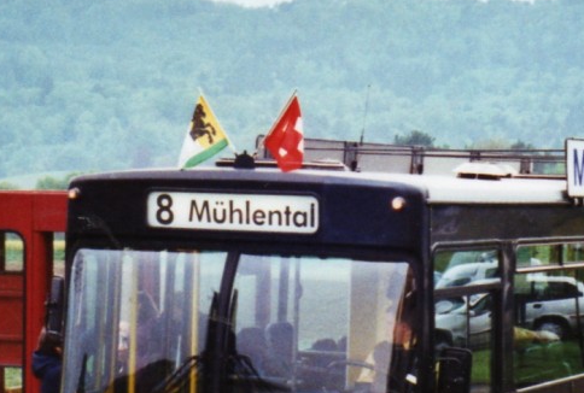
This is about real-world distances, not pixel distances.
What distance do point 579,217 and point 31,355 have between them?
4355mm

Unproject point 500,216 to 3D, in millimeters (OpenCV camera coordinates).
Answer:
(1214, 117, 9209)

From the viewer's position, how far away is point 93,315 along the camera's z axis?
8.57m

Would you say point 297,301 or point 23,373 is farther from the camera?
point 23,373

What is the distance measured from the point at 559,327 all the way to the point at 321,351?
2.54 m

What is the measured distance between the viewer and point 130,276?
8565 millimetres

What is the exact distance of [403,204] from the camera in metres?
8.11

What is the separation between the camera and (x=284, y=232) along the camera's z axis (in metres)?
8.23

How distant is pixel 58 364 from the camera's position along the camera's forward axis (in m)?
11.4

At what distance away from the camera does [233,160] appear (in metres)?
9.51

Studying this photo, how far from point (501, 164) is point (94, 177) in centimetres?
563

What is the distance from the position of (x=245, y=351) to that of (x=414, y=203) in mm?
1161

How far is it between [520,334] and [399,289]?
1649 millimetres

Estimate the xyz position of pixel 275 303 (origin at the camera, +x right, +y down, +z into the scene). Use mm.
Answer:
(-84, 549, 8094)

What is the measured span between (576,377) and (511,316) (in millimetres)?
1132

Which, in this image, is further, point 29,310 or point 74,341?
point 29,310

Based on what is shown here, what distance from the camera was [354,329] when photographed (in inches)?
315

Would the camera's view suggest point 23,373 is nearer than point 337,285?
No

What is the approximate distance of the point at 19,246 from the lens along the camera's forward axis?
1244cm

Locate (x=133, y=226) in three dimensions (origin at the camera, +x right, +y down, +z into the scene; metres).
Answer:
(-0.87, 0.16, 8.67)

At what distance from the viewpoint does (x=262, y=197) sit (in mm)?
8318
